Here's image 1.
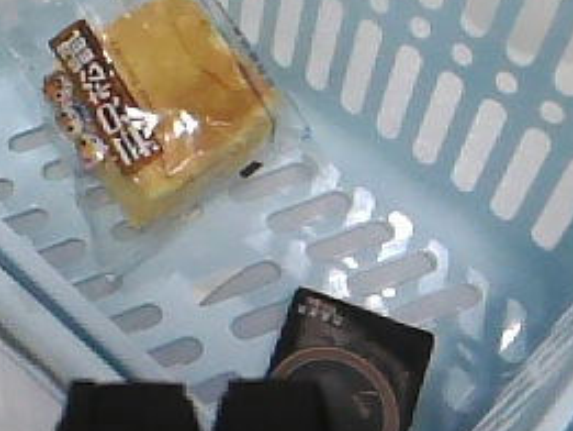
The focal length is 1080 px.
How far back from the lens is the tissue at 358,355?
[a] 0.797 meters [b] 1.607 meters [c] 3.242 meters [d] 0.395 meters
[d] 0.395 meters
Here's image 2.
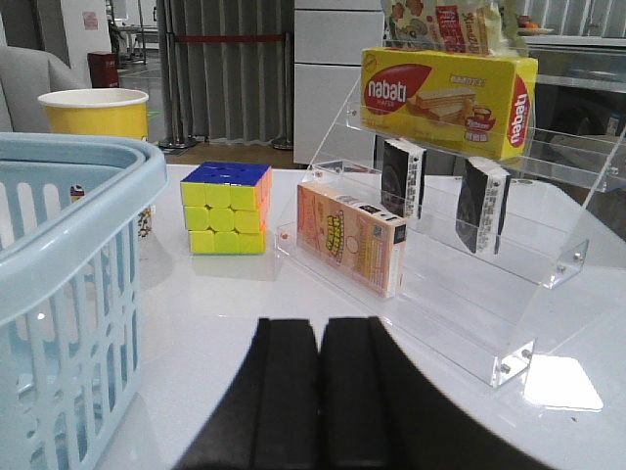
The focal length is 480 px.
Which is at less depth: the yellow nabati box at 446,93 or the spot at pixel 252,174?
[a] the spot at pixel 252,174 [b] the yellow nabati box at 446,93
[b] the yellow nabati box at 446,93
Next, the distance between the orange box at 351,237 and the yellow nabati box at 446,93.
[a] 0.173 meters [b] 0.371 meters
[a] 0.173 meters
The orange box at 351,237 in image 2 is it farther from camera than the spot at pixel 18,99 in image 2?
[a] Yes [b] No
[b] No
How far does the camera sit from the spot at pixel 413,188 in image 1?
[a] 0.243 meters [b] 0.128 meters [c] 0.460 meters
[c] 0.460 meters
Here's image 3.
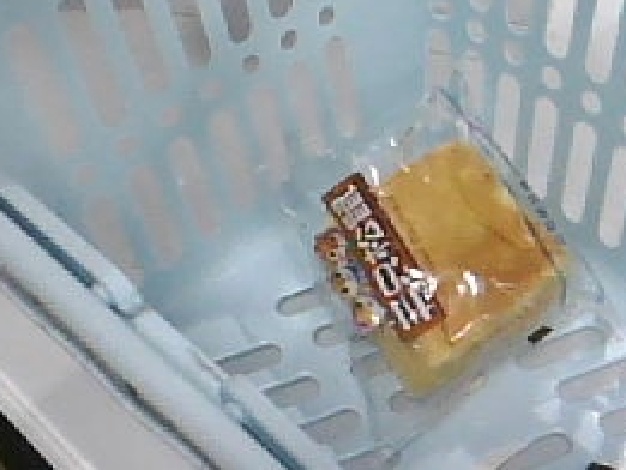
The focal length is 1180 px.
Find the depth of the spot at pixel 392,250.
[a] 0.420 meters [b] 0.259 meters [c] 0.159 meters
[a] 0.420 meters
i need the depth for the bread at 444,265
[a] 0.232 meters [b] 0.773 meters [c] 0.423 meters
[c] 0.423 meters
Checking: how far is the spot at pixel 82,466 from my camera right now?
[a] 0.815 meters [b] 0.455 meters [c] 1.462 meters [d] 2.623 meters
[b] 0.455 meters
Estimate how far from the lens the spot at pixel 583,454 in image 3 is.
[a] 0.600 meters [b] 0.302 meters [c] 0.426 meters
[c] 0.426 meters
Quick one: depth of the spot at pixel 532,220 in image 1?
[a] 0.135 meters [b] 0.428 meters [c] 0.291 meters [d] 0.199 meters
[b] 0.428 meters
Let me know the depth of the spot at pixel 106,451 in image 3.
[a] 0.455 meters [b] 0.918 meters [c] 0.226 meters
[a] 0.455 meters
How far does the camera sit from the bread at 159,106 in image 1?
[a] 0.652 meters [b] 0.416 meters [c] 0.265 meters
[b] 0.416 meters
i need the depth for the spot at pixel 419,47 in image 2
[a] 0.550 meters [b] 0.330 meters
[a] 0.550 meters
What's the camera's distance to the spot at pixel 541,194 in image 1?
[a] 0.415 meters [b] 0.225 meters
[a] 0.415 meters
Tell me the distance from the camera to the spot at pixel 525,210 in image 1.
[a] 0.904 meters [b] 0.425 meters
[b] 0.425 meters
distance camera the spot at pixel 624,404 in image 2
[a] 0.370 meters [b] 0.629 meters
[a] 0.370 meters
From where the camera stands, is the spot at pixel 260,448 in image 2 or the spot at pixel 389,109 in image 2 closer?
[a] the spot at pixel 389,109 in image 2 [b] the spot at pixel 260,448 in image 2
[b] the spot at pixel 260,448 in image 2
